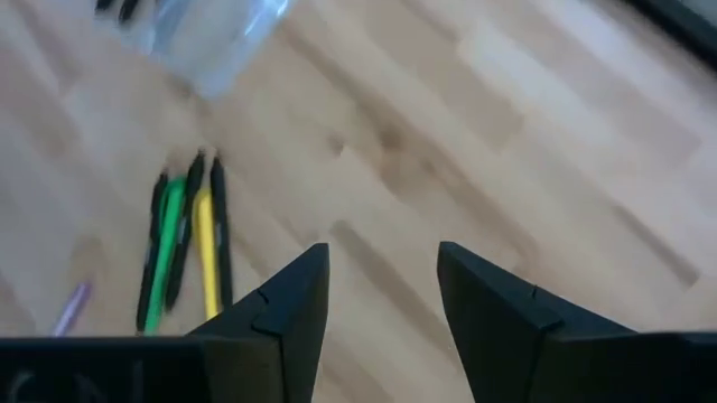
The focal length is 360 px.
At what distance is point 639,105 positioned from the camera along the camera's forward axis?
1.029 feet

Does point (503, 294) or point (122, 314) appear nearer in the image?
point (503, 294)

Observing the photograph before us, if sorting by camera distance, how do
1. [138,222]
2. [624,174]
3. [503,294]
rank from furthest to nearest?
1. [138,222]
2. [624,174]
3. [503,294]

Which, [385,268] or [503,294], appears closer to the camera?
[503,294]

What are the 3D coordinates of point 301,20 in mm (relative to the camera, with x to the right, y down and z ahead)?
(-53, -175, 353)

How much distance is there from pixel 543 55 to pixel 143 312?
41.9 cm

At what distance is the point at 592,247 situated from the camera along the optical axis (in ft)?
0.976

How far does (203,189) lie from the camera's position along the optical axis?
0.328 meters

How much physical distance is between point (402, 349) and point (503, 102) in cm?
22.9

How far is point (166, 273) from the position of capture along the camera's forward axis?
1.035 feet

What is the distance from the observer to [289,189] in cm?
32.5

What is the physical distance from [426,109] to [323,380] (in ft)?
0.810

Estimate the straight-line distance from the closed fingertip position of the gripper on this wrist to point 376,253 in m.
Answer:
0.203

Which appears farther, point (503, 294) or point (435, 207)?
point (435, 207)

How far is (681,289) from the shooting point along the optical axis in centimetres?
28.7

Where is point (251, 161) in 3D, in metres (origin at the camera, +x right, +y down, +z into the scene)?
(-0.096, -0.036, 0.333)

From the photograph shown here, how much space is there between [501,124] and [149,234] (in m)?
0.328

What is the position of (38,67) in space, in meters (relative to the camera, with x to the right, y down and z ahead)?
(-0.322, -0.135, 0.367)

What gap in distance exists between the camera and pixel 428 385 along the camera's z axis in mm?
290

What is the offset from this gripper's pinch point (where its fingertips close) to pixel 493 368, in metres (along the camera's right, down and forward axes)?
(0.018, 0.016, -0.034)

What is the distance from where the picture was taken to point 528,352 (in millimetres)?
63

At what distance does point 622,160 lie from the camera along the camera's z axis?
1.008 ft

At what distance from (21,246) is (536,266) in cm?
45.8

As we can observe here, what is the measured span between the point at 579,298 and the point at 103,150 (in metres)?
0.442

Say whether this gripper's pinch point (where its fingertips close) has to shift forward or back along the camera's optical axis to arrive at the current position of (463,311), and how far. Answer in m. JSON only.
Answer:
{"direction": "back", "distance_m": 0.020}

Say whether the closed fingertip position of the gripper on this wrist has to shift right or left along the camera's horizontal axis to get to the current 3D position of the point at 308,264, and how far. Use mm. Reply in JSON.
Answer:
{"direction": "left", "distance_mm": 22}

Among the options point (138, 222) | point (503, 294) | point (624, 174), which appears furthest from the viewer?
point (138, 222)
